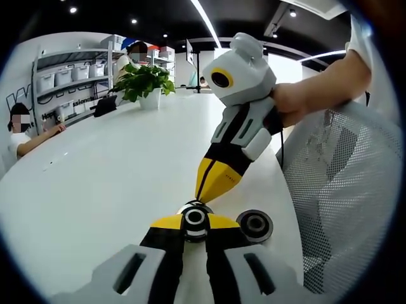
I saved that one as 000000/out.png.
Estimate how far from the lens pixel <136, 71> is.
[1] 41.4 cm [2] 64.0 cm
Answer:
[2]
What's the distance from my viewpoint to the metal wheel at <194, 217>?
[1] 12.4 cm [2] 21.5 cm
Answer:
[1]
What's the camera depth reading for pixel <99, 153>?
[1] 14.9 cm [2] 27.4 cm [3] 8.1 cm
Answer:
[2]
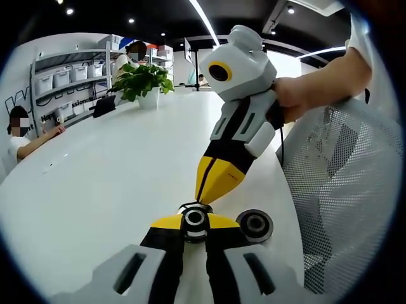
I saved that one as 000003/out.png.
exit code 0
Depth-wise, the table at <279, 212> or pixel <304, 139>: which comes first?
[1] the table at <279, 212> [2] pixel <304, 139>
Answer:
[1]
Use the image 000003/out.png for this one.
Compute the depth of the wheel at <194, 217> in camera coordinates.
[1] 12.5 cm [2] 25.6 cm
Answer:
[1]
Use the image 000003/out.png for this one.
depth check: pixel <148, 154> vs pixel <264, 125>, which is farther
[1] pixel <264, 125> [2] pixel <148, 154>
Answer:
[2]
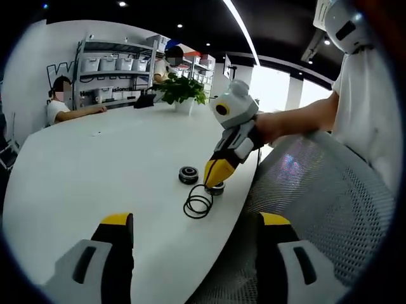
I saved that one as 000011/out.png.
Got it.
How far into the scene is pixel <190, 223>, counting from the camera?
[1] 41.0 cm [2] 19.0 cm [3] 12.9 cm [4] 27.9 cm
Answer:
[2]
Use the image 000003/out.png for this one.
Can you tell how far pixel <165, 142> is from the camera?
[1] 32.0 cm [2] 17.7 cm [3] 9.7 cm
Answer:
[1]
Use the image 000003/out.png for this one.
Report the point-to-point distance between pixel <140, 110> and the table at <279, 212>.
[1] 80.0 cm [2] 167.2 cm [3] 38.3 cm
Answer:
[1]
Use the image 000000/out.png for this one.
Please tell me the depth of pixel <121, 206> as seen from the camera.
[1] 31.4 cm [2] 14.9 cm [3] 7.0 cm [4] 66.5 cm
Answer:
[2]
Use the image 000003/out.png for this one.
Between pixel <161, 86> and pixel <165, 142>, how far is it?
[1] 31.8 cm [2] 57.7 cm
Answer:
[2]
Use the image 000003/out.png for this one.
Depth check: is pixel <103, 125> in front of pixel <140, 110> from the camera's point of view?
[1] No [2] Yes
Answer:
[2]
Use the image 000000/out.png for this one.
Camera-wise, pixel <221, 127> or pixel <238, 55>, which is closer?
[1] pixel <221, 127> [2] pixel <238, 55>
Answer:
[2]
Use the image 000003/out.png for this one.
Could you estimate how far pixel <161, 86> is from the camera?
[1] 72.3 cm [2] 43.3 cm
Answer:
[1]
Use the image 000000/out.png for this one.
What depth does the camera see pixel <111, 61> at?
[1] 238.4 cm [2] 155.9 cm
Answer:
[2]
